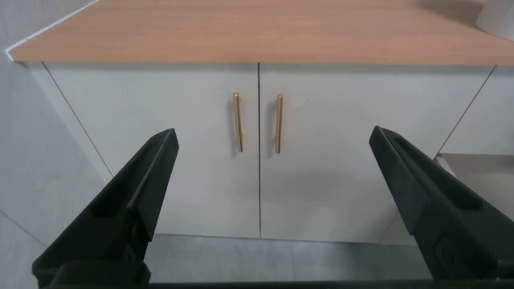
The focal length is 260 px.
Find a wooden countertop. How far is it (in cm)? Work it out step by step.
Pixel: (266, 29)
Endpoints: (42, 32), (483, 32)
Apparent size = 483 - 42 = 441 px
Real size ≈ 90.0 cm
Distance = focal length × real size / apparent size = 260 × 90.0 / 441 = 53.1 cm
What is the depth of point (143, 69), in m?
0.484
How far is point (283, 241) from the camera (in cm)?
105.6
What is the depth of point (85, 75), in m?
0.501
